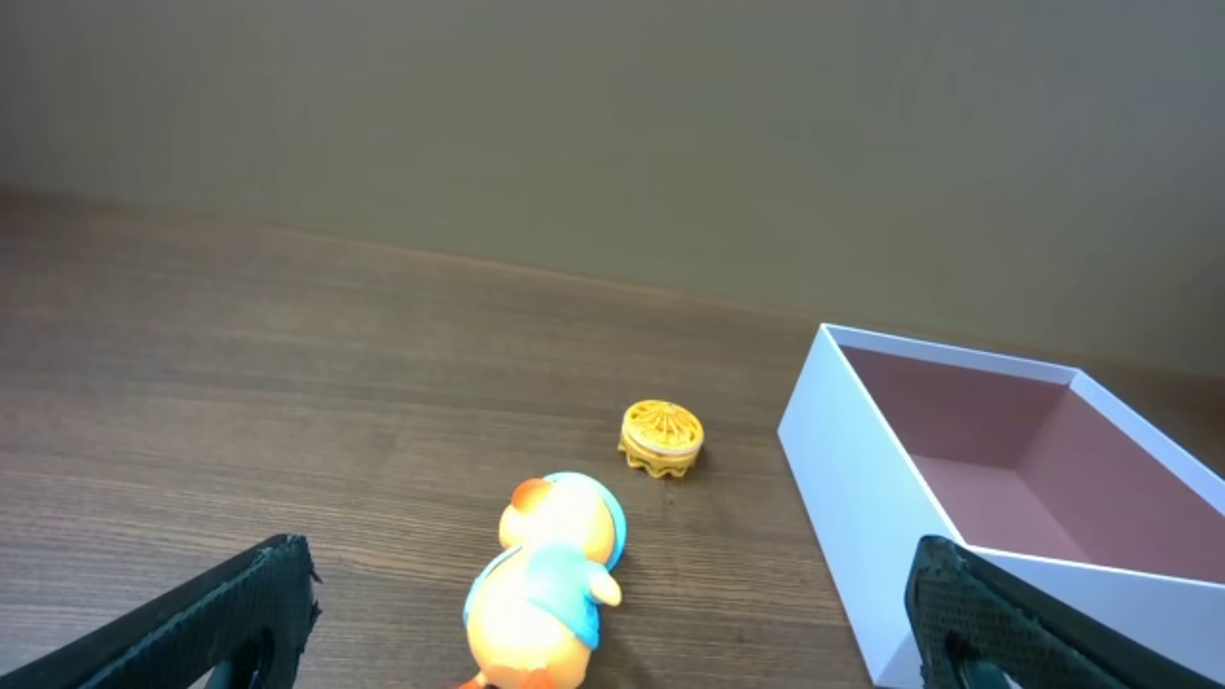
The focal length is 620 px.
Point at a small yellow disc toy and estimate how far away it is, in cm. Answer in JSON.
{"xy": [663, 435], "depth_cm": 38.0}
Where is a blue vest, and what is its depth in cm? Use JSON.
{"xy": [546, 594], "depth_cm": 23.4}
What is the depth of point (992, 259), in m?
0.632
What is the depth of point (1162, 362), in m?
0.702
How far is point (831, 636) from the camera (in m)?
0.302
